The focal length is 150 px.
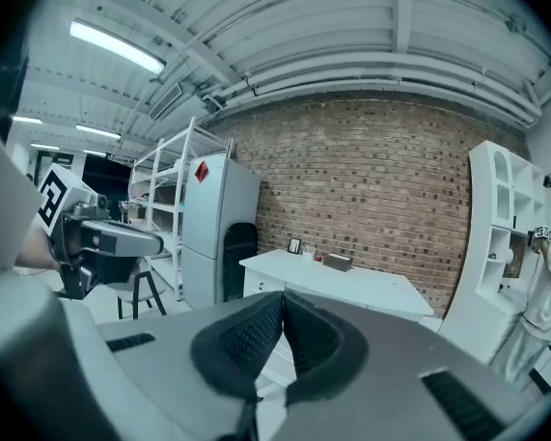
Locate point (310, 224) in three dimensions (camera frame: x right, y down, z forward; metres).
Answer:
(0.324, 0.036, 1.324)

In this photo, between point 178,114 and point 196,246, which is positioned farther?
point 178,114

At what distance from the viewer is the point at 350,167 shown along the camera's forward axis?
1141 millimetres

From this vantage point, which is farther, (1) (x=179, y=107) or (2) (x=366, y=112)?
(1) (x=179, y=107)

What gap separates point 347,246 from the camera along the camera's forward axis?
3.800 ft

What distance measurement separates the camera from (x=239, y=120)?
176.9cm

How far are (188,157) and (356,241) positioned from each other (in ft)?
8.619

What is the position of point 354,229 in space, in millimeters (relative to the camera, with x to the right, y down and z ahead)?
(673, 73, 1133)

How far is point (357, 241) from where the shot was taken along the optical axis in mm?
1120

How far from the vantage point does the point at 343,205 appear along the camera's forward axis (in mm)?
1179

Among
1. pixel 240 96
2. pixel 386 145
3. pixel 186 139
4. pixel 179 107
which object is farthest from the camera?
pixel 179 107

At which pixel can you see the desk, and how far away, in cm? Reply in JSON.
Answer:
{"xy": [337, 284], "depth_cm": 78.0}

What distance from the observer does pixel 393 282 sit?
0.794 m

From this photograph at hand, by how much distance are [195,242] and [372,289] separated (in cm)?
137.7

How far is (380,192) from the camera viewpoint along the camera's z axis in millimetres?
1025

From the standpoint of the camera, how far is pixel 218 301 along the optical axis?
1146 mm

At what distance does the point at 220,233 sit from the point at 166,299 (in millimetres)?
1087

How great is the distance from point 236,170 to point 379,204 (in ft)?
4.019
